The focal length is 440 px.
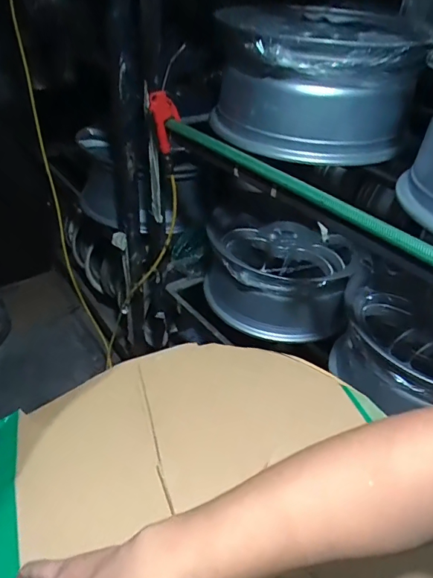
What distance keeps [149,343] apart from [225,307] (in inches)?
26.97

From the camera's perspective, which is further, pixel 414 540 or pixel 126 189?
pixel 126 189

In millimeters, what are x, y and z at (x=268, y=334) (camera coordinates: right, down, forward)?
(145, 126, 1222)

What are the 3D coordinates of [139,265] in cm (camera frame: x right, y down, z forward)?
(-26.2, -8.0, 148.5)

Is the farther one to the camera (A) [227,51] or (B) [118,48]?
(B) [118,48]

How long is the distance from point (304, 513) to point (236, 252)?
3.181ft

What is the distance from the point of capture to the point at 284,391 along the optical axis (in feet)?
1.80

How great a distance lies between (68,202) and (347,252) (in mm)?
1460

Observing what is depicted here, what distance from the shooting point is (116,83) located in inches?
46.05

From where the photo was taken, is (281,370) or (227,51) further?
(227,51)

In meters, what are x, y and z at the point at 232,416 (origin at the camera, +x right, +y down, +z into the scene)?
(0.020, 0.157, 0.537)

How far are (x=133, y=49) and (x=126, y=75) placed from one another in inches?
3.13

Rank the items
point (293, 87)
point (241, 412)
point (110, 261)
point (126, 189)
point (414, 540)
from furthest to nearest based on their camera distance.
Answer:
point (110, 261), point (126, 189), point (293, 87), point (241, 412), point (414, 540)

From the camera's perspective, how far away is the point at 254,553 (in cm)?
28.6

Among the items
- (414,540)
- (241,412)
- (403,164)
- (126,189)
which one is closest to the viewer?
(414,540)

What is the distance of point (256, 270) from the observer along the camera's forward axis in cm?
110.8

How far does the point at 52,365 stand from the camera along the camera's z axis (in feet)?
6.91

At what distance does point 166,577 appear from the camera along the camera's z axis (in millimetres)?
286

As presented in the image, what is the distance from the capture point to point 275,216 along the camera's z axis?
1.39m

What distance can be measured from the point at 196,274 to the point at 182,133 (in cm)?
59.6

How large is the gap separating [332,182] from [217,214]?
36.3 centimetres

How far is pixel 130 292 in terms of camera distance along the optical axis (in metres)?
1.56

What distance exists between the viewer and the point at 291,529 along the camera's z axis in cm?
28.5
